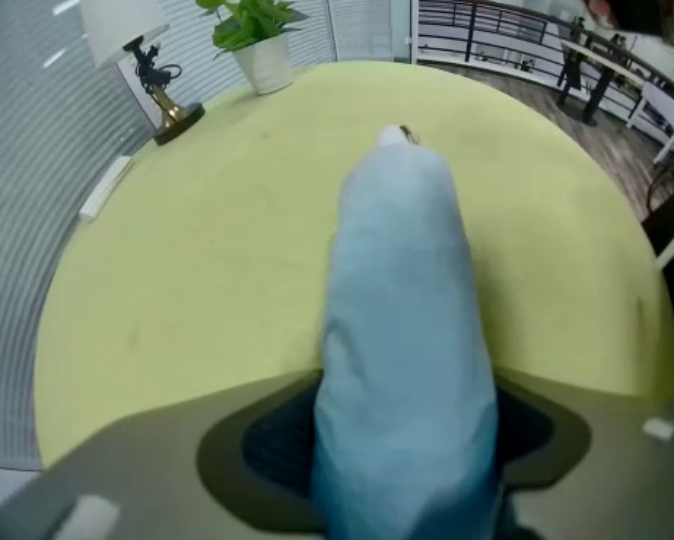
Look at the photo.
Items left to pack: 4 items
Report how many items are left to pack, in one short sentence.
There are 4 items left to pack.
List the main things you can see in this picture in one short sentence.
There is a lamp, a potted plant, a long light-blue object, a white strip-like object, a yellow-green round table, window blinds and a railing.
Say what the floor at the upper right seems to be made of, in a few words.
Wood or wood-look planks
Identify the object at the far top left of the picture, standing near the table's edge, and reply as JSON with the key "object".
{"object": "lamp"}
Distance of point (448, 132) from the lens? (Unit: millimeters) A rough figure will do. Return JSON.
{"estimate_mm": 187}
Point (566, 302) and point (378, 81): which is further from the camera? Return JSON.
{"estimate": "point (378, 81)"}
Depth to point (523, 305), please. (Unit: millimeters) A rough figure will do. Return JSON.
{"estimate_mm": 97}
